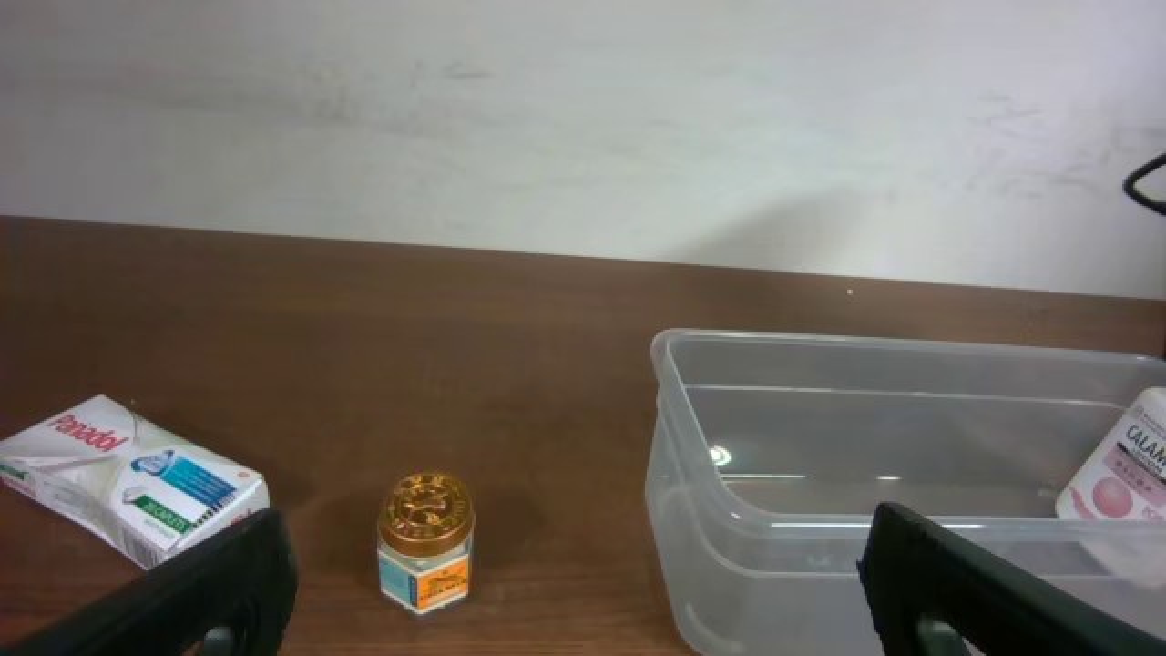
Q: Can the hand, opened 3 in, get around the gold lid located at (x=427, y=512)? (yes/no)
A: yes
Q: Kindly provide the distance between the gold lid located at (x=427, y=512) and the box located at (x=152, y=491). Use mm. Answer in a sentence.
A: A string stretched from the gold lid located at (x=427, y=512) to the box located at (x=152, y=491) would measure 126 mm.
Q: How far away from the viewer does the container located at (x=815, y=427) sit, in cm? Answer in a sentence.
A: From the viewpoint of this photo, the container located at (x=815, y=427) is 34.8 cm away.
